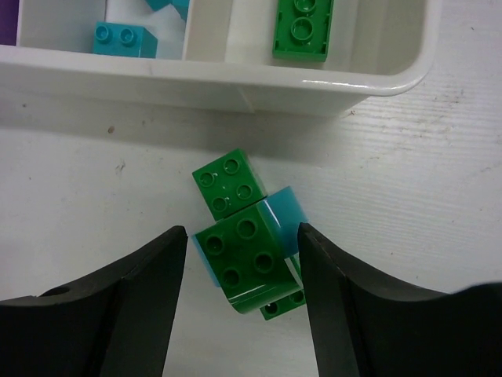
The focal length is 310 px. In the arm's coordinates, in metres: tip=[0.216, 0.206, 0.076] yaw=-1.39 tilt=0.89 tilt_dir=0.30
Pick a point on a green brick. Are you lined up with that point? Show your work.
Green brick: pixel (229, 184)
Where the gripper would land if it went straight down: (241, 230)
Error right in the image ≈ -0.009 m
Error up in the image ≈ 0.022 m
Image right, in the arm's axes = (cos(yaw), sin(yaw)) = (cos(-1.39), sin(-1.39)) = (0.180, -0.984)
Image up, in the arm's axes = (-sin(yaw), cos(yaw)) = (0.984, 0.180)
Move = error right × image right + error up × image up = -0.009 × (0.180, -0.984) + 0.022 × (0.984, 0.180) = (0.020, 0.013) m
Goal = tip + move = (0.216, 0.206) + (0.020, 0.013) = (0.236, 0.219) m
Length of the move = √(0.020² + 0.013²) = 0.024 m
Lined up (within 0.02 m)? 0.024 ≥ 0.02, so no
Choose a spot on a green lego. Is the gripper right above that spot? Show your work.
Green lego: pixel (303, 20)
Where the gripper would land if it went straight down: (241, 230)
Error right in the image ≈ 0.032 m
Error up in the image ≈ 0.117 m
Image right, in the arm's axes = (cos(yaw), sin(yaw)) = (cos(-1.39), sin(-1.39)) = (0.180, -0.984)
Image up, in the arm's axes = (-sin(yaw), cos(yaw)) = (0.984, 0.180)
Move = error right × image right + error up × image up = 0.032 × (0.180, -0.984) + 0.117 × (0.984, 0.180) = (0.121, -0.010) m
Goal = tip + move = (0.216, 0.206) + (0.121, -0.010) = (0.337, 0.196) m
Length of the move = √(0.121² + (-0.010)²) = 0.121 m
Lined up (within 0.02 m)? 0.121 ≥ 0.02, so no
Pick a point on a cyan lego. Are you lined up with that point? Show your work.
Cyan lego: pixel (118, 39)
Where the gripper would land if it went straight down: (241, 230)
Error right in the image ≈ -0.078 m
Error up in the image ≈ 0.111 m
Image right, in the arm's axes = (cos(yaw), sin(yaw)) = (cos(-1.39), sin(-1.39)) = (0.180, -0.984)
Image up, in the arm's axes = (-sin(yaw), cos(yaw)) = (0.984, 0.180)
Move = error right × image right + error up × image up = -0.078 × (0.180, -0.984) + 0.111 × (0.984, 0.180) = (0.095, 0.097) m
Goal = tip + move = (0.216, 0.206) + (0.095, 0.097) = (0.311, 0.303) m
Length of the move = √(0.095² + 0.097²) = 0.136 m
Lined up (within 0.02 m)? 0.136 ≥ 0.02, so no
